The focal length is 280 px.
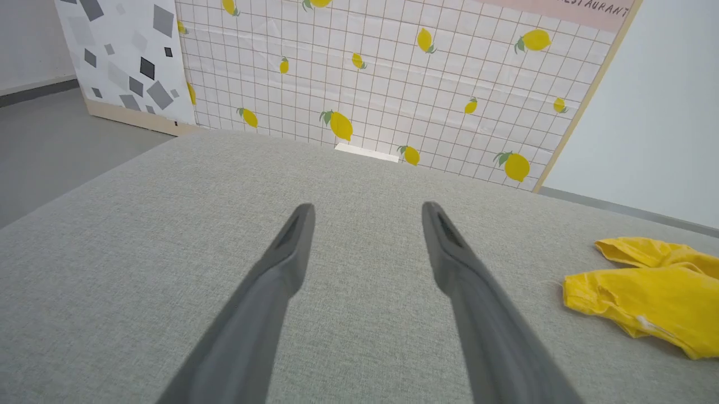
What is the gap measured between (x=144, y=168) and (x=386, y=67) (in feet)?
2.257

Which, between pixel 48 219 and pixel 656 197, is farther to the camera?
pixel 656 197

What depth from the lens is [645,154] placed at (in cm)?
93.9

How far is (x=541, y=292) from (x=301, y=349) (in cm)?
21.7

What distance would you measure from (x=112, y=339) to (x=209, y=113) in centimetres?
102.3

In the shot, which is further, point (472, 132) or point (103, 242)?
point (472, 132)

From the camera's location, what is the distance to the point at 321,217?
0.966ft

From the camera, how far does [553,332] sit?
0.707 feet

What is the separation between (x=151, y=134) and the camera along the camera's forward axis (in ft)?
3.688

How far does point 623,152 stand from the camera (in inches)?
37.58

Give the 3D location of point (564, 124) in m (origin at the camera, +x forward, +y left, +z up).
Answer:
(0.789, -0.607, 0.197)

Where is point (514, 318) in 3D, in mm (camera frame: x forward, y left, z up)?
(76, -44, -35)

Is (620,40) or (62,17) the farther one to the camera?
(62,17)

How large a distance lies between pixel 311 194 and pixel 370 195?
0.072m

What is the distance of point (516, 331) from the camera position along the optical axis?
7.3cm

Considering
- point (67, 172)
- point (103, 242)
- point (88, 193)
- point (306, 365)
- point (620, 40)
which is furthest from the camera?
point (67, 172)

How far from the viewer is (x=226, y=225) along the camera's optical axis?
270 millimetres

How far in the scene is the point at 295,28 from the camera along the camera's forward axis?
81.6cm

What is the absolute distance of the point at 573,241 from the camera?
0.319 meters

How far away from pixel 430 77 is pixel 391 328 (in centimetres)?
77.1

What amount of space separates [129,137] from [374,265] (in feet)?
4.203

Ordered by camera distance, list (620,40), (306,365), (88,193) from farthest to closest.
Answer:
(620,40) > (88,193) > (306,365)

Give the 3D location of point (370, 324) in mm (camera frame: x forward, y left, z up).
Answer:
(205, -10, -99)
